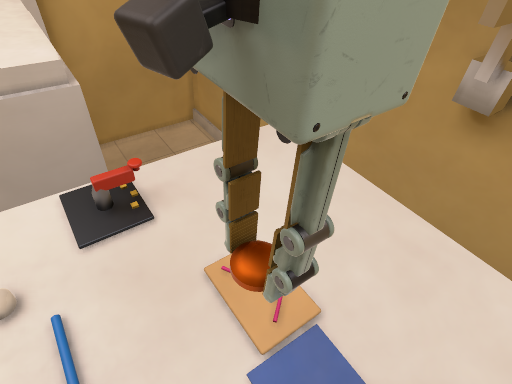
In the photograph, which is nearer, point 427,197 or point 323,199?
point 323,199

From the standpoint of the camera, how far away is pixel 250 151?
10.30 inches

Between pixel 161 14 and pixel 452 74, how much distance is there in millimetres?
1049

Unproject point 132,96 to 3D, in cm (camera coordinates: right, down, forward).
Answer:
(-84.3, -65.2, 217.4)

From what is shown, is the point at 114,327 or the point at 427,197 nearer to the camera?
the point at 114,327

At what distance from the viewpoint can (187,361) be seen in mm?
410

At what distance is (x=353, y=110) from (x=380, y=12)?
0.039 meters

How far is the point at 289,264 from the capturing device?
0.239m

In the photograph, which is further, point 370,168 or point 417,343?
point 370,168

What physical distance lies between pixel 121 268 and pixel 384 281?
0.422 meters

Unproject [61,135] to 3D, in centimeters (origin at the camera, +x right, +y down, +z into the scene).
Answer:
(-52.1, -15.1, 85.3)

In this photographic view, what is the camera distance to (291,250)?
0.214 metres

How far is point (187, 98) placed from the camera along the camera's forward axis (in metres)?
2.433

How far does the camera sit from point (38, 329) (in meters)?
0.429

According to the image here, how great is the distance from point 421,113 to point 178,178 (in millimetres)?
822

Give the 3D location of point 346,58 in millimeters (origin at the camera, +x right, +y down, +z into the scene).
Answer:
(33, -49, 118)

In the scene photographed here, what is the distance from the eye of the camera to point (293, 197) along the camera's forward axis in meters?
0.192

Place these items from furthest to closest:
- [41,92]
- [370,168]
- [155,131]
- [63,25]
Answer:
[155,131]
[63,25]
[370,168]
[41,92]

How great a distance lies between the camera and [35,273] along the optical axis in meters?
0.491

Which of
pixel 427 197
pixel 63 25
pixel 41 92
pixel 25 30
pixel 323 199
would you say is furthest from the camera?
pixel 63 25

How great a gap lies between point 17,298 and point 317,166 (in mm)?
501

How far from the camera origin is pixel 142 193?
0.635m

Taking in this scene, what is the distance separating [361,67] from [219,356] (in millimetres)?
402
